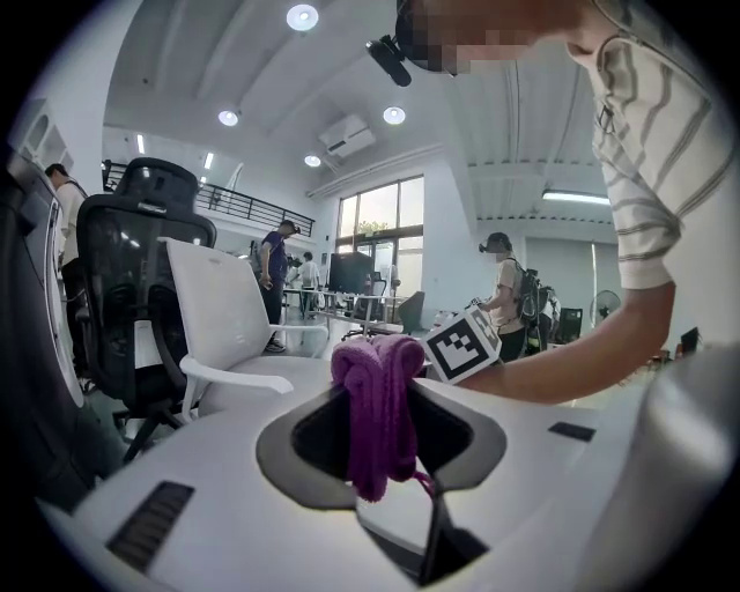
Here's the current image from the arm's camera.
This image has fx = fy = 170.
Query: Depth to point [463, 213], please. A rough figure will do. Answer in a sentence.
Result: Relative to the camera, point [463, 213] sits at a depth of 3.67 m.
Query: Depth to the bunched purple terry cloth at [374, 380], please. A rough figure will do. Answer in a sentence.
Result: Relative to the camera, the bunched purple terry cloth at [374, 380] sits at a depth of 0.08 m.
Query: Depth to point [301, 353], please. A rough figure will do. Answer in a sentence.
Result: Relative to the camera, point [301, 353] sits at a depth of 1.91 m.
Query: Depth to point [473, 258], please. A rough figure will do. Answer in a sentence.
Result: Relative to the camera, point [473, 258] sits at a depth of 3.63 m.
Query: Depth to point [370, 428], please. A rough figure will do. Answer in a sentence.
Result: Relative to the camera, point [370, 428] sits at a depth of 0.08 m.
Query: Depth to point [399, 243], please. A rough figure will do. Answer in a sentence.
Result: Relative to the camera, point [399, 243] sits at a depth of 4.86 m.
